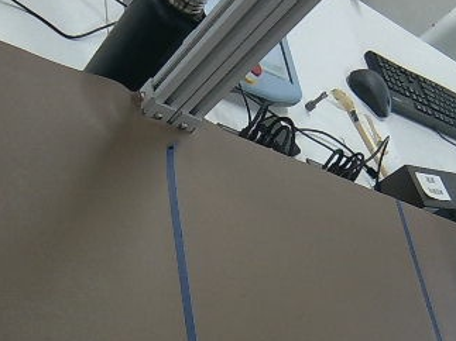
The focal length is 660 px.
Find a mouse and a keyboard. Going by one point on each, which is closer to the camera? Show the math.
Mouse: at (364, 82), depth ≈ 122.9 cm
Keyboard: at (421, 100), depth ≈ 137.2 cm
Compare the depths: 122.9 < 137.2
Closer: mouse
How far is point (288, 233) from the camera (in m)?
0.734
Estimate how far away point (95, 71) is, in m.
0.717
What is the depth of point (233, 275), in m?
0.648
